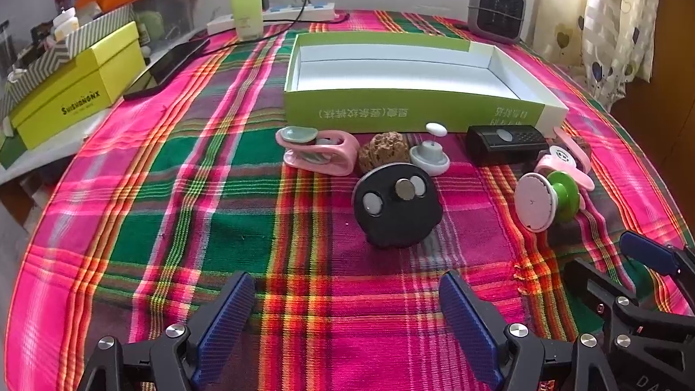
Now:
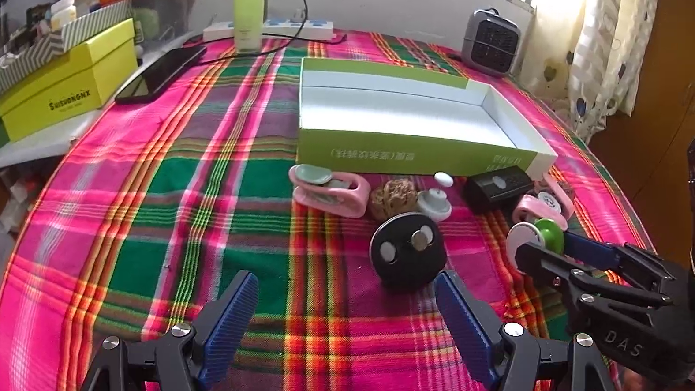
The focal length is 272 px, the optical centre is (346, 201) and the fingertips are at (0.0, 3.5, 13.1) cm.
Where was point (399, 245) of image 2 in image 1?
[385, 198]
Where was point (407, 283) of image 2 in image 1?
[396, 239]
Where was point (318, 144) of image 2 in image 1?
[304, 105]
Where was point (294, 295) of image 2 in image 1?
[277, 253]
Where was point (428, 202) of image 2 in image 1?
[422, 155]
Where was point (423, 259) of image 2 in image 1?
[415, 213]
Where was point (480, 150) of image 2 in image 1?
[481, 102]
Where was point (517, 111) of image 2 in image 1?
[526, 71]
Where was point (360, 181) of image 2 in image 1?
[346, 137]
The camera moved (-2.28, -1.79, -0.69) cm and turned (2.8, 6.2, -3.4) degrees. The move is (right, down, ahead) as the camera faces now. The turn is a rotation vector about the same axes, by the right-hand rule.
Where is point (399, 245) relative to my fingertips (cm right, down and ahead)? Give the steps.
Match in image 1: (385, 198)
Lens distortion: small
Without the rotation = (385, 198) rotated by (-2.8, -6.2, 3.4) degrees = (355, 213)
Disparity in x = 355 - 399 = -44 px
Pixels from centre = 355 - 346 = 9 px
Depth = (focal length * move right - pixels from centre * move ahead) / disparity = (272 * (-2.28) - 9 * (-0.69)) / (-44) = (-620.16 - (-6.21)) / (-44) = -613.95 / (-44) = 14.0 cm
Right of the camera = (x - centre x) * depth / focal length = (399 - 346) * 14.0 / 272 = 2.7 cm
Down from the camera = (y - centre y) * depth / focal length = (245 - 201) * 14.0 / 272 = 2.3 cm
From the fingertips = (right, down, depth) - fingertips = (2.7, 2.3, 14.0) - (0.0, 3.5, 13.1) = (2.7, -1.2, 0.9) cm
Would closing now pinch that exact spot? maybe
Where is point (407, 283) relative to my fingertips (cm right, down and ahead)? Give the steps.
Match in image 1: (396, 239)
Lens distortion: small
Without the rotation = (396, 239) rotated by (-2.8, -6.2, 3.4) degrees = (364, 254)
Disparity in x = 364 - 407 = -43 px
Pixels from centre = 364 - 346 = 18 px
Depth = (focal length * move right - pixels from centre * move ahead) / disparity = (272 * (-2.28) - 18 * (-0.69)) / (-43) = (-620.16 - (-12.42)) / (-43) = -607.74 / (-43) = 14.1 cm
Right of the camera ~ 3.3 cm
Down from the camera ~ 4.5 cm
From the fingertips = (right, down, depth) - fingertips = (3.3, 4.5, 14.1) - (0.0, 3.5, 13.1) = (3.3, 1.0, 1.0) cm
Would closing now pinch that exact spot? maybe
